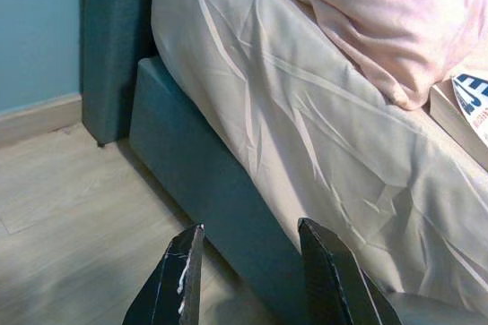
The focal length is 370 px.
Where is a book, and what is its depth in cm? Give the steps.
Location: (446, 113)
Edge pixels: (433, 86), (487, 171)
Span in pixels = √((487 - 433)² + (171 - 86)²) = 101 px
Actual span ≈ 8.8 cm
Depth = focal length · actual span / span in pixels = 370 · 8.8 / 101 = 32.2 cm
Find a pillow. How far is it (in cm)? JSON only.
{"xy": [405, 19], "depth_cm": 31.4}
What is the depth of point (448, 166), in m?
0.293
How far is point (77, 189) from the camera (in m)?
0.666
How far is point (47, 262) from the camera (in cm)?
56.8
